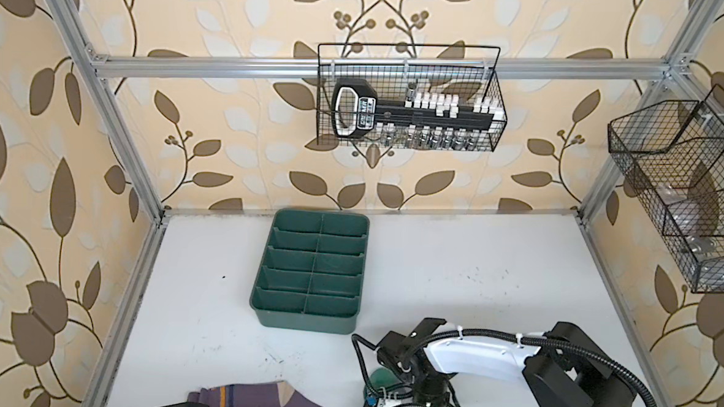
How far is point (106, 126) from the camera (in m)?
1.021
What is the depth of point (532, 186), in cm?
118.5
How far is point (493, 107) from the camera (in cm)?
83.5
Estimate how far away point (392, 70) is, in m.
0.922
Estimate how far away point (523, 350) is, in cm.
53.8
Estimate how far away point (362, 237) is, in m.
1.075
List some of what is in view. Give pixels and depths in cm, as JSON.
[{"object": "black tool in basket", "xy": [358, 110], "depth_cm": 84.7}, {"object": "green divided plastic tray", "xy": [307, 280], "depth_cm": 101.2}]
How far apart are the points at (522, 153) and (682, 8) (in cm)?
39.3
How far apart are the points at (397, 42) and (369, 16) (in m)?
0.077
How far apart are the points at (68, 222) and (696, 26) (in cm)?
126.7
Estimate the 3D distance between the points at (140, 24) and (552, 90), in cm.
86.3
